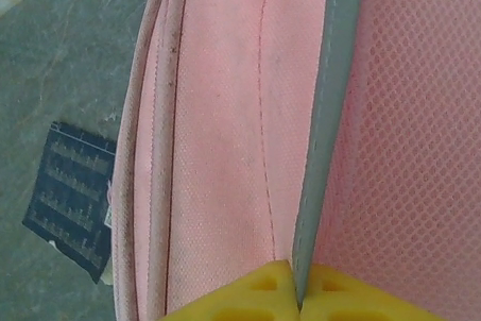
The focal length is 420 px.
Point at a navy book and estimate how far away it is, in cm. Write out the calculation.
Location: (71, 197)
Edge pixels: (62, 252), (96, 135)
Size in pixels = sqrt((96 - 62)^2 + (252 - 135)^2) = 122 px
Physical size: about 13.2 cm
Distance = focal length * physical size / size in pixels = 420 * 13.2 / 122 = 45.4 cm
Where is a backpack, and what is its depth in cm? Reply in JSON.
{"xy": [226, 89], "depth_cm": 15.7}
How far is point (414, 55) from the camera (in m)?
0.13
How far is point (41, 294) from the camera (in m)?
0.51
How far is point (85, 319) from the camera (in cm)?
45.7
